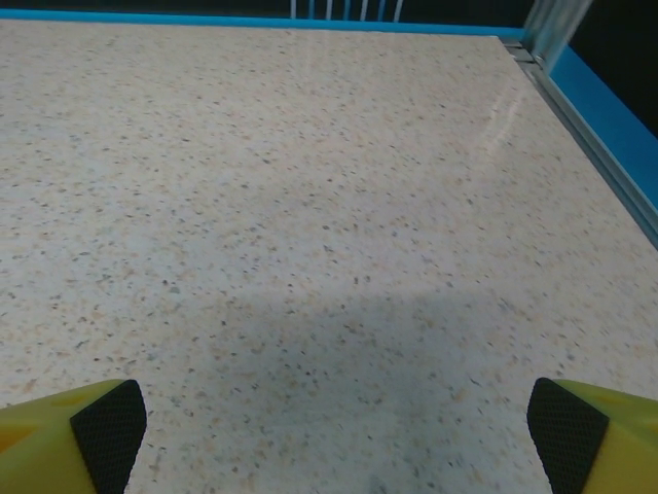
Operator: In this image, is pixel (395, 111) over 0.2 metres away from the camera? True or false?
Robot: True.
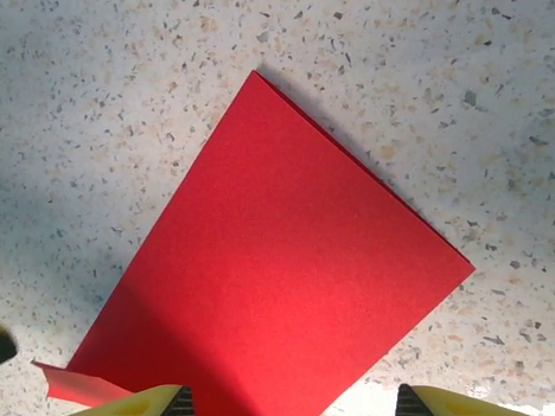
Operator: In this image, is pixel (203, 334) over 0.3 metres away from the camera? True or false?
Robot: False.
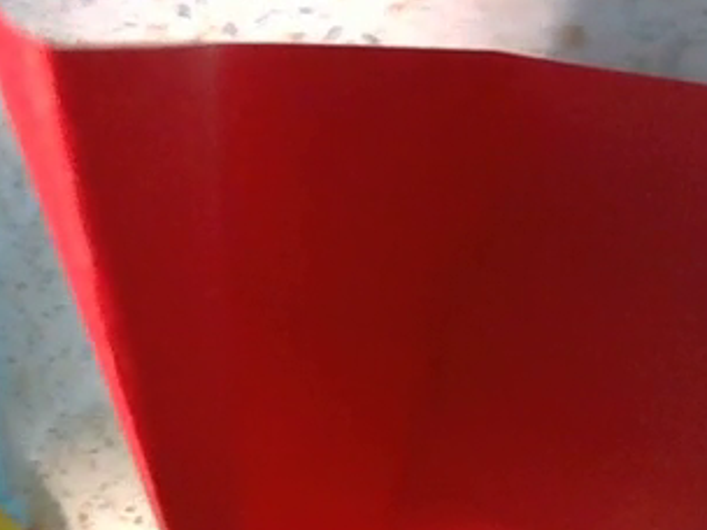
Operator: In this image, is pixel (687, 140) over 0.2 metres away from the camera? True or false?
Robot: False.
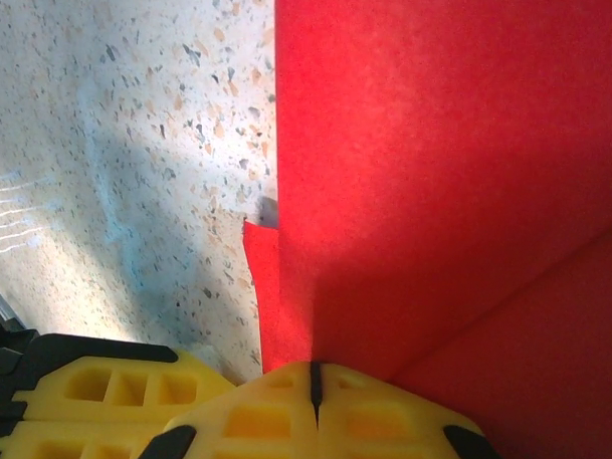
Operator: In this image, is pixel (605, 396) over 0.09 metres away from the camera? True or false?
Robot: False.
